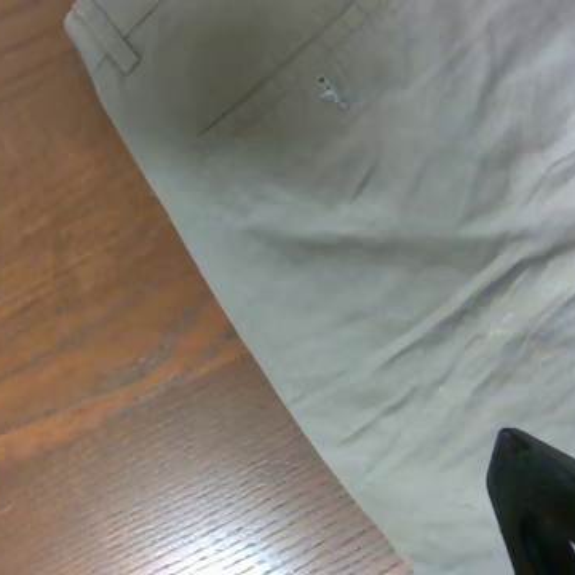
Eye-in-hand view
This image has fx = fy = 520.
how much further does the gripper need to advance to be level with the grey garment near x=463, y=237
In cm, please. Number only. 16.7
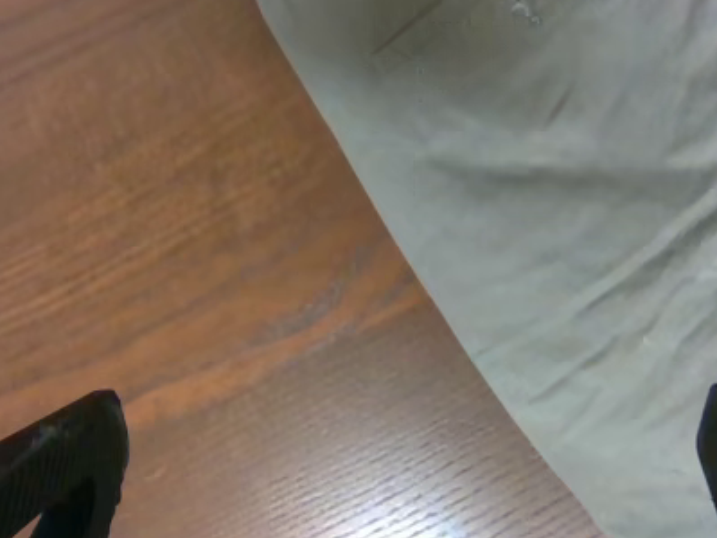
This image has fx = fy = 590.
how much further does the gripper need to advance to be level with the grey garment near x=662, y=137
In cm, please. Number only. 17.3
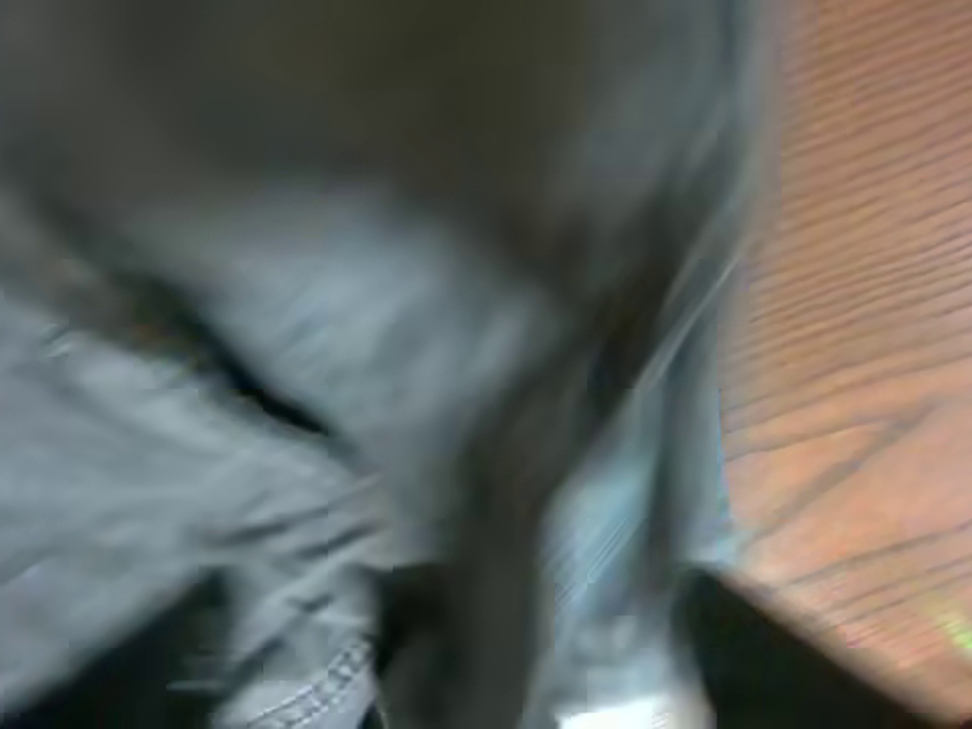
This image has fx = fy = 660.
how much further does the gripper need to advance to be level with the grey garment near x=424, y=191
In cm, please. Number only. 9.8
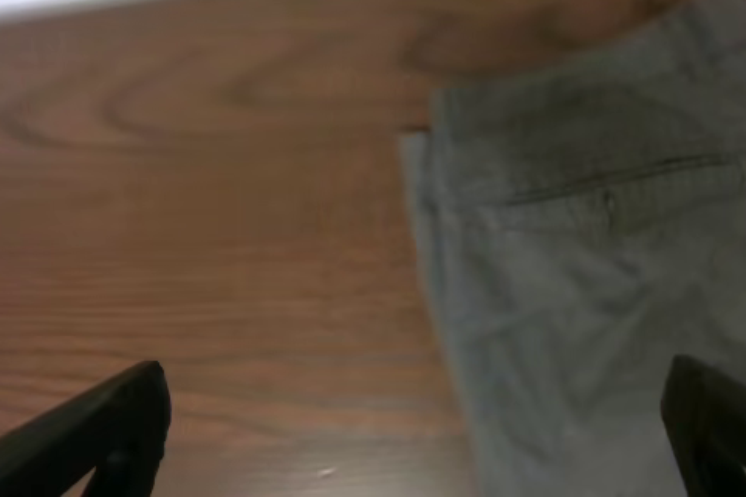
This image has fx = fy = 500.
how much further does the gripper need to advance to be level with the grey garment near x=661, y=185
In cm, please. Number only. 20.3
